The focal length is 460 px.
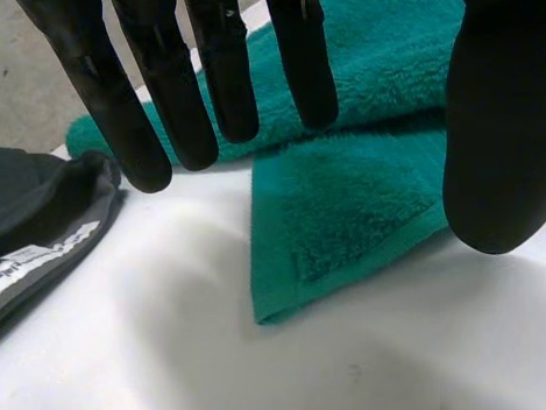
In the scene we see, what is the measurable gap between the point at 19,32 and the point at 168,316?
516 millimetres

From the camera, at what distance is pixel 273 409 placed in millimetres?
131

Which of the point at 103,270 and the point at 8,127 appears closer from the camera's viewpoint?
the point at 103,270

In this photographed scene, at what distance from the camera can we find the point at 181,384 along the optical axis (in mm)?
150

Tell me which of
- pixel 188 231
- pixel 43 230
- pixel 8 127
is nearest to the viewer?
pixel 188 231

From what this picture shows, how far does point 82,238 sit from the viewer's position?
0.866 feet

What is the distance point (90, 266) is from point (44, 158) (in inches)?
6.42

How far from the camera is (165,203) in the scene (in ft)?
0.840

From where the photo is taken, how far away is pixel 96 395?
16.3 centimetres

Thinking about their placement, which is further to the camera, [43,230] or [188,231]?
[43,230]

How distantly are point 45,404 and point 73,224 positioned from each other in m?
0.131

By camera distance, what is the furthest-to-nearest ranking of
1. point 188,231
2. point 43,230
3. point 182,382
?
point 43,230 > point 188,231 > point 182,382

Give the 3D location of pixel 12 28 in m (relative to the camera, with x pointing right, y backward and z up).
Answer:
(-0.303, -0.547, 0.205)

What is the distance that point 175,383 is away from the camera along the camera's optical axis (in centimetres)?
15.2

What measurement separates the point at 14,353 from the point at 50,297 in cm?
3.3

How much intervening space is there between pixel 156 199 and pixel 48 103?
1.312ft

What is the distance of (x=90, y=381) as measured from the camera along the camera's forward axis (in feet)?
0.556

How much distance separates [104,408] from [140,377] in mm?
15

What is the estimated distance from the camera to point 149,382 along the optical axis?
0.157m

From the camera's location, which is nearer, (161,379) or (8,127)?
(161,379)

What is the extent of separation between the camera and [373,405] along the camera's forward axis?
0.395ft

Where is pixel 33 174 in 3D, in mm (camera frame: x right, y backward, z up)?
(-170, -330, 22)

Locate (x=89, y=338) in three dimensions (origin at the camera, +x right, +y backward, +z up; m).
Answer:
(-0.076, -0.190, -0.055)
